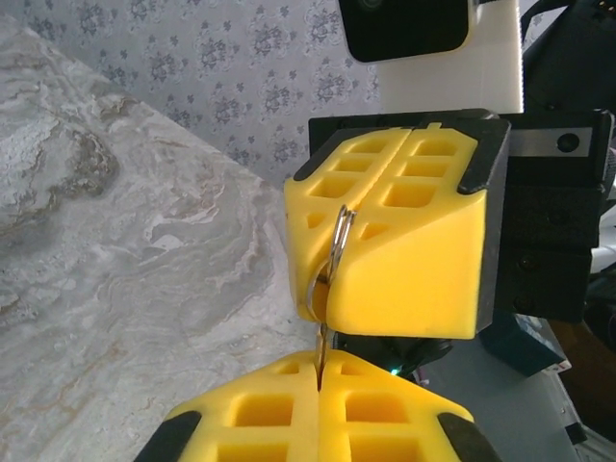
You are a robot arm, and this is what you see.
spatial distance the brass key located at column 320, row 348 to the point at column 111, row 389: 0.262 m.
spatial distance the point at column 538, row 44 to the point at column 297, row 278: 0.179 m.
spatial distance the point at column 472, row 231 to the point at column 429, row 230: 0.011 m.
